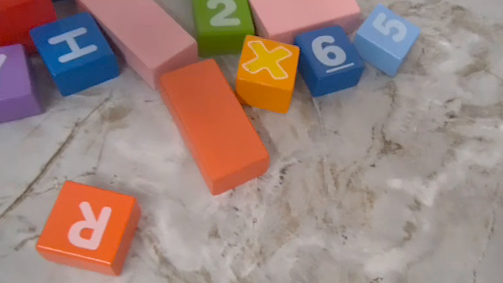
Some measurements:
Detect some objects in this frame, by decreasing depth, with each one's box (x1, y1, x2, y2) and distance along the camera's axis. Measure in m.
blue block: [354, 4, 420, 76], 0.243 m
blue block: [294, 26, 364, 97], 0.229 m
blue block: [30, 12, 121, 96], 0.205 m
orange block: [158, 59, 270, 195], 0.198 m
orange block: [37, 181, 141, 275], 0.171 m

